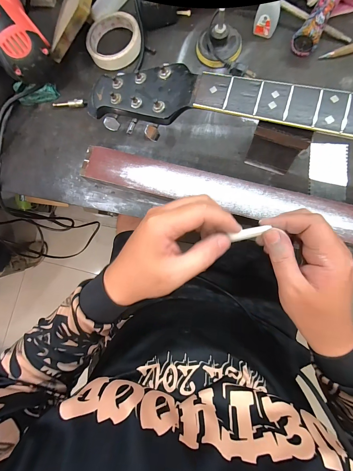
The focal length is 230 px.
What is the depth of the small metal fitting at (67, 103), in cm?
39.3
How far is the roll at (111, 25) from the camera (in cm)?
39.3
